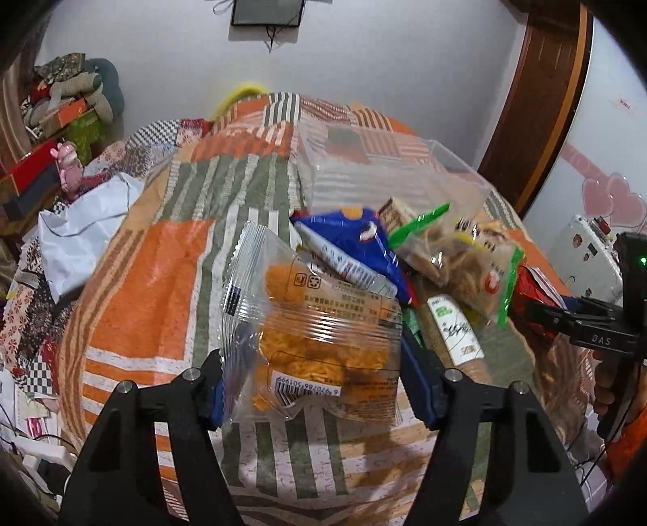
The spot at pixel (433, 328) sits 156 millimetres from the camera.
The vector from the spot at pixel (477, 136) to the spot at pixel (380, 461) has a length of 2546 millimetres.
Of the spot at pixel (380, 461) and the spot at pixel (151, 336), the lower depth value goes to the spot at pixel (380, 461).
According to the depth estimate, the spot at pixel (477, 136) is 1797 millimetres from the camera.
